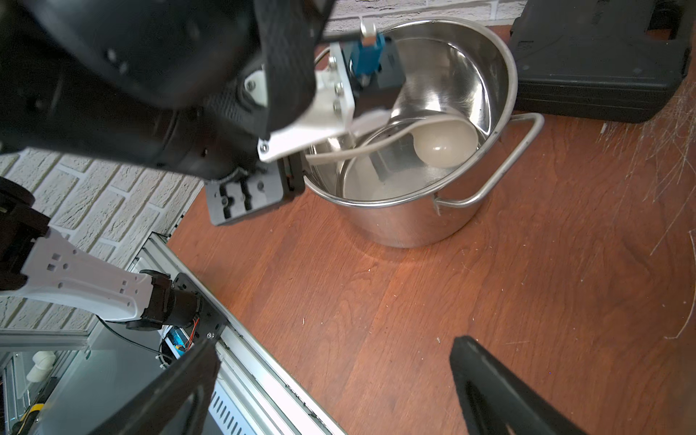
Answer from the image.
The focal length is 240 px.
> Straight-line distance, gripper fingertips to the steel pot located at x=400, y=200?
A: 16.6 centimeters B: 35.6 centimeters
A
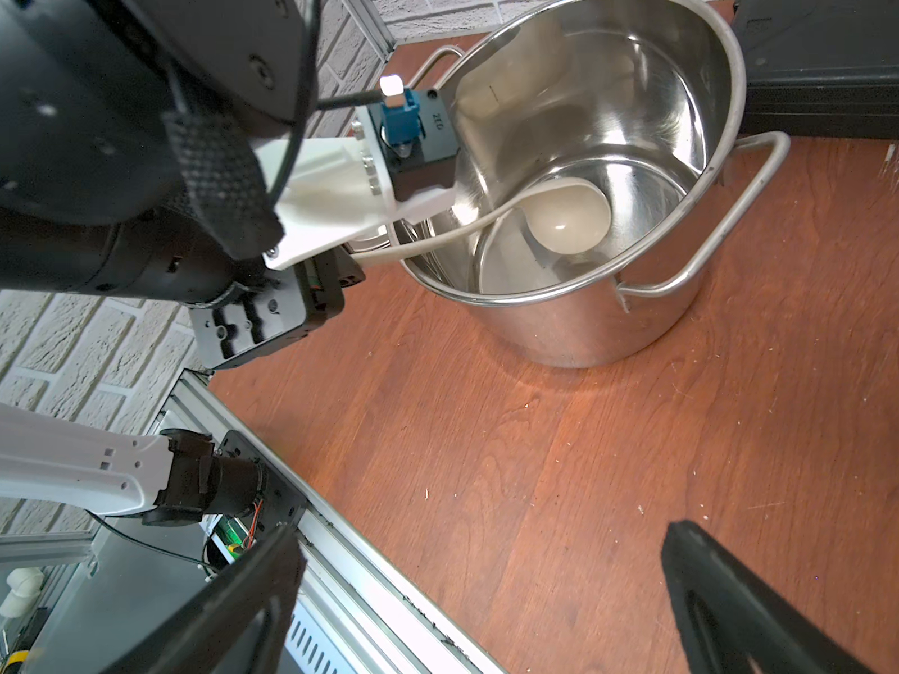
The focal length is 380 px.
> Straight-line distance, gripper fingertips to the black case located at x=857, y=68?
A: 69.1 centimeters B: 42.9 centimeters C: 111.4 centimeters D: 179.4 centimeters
B
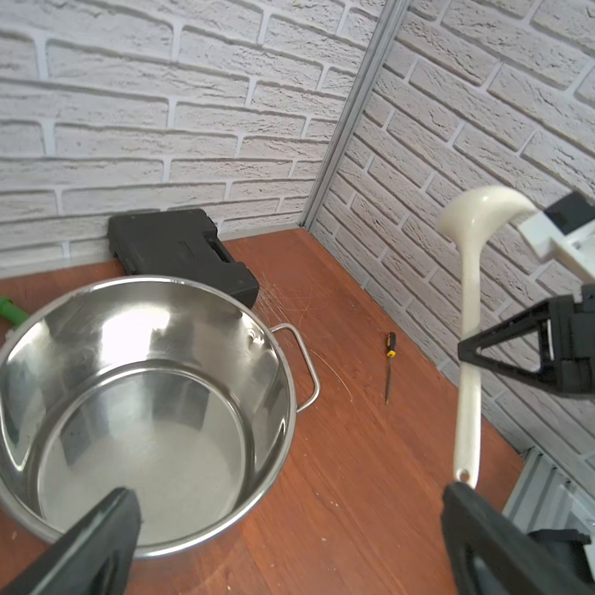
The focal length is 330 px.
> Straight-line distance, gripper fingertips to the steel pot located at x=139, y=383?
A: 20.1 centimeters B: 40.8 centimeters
B
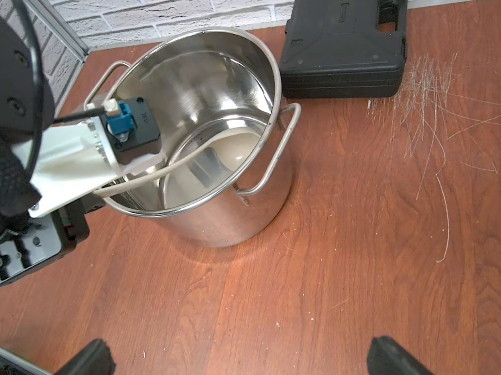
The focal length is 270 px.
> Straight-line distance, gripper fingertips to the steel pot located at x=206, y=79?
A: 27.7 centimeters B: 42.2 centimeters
B
